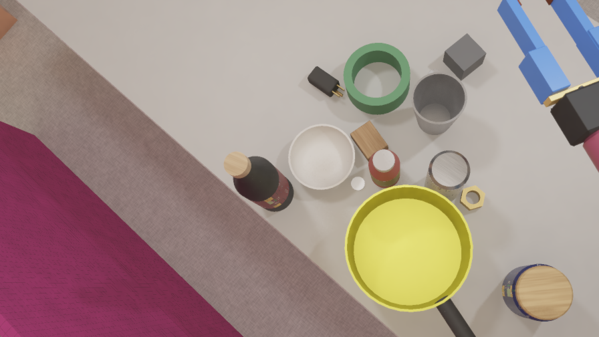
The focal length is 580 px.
**Which is farther from the spot the photo was taken from, the plug at 325,82 or the bottle at 384,168?**
plug

**Which is farther from the spot the photo was taken from, the spot at pixel 71,259 or the jar at 537,292?**
spot at pixel 71,259

**Which is farther from the spot the photo was taken from, the spot at pixel 331,93 or the spot at pixel 435,157?**
spot at pixel 331,93

**Which is farther from the spot the photo was taken from, the spot at pixel 360,245 or the spot at pixel 582,104?**
spot at pixel 360,245

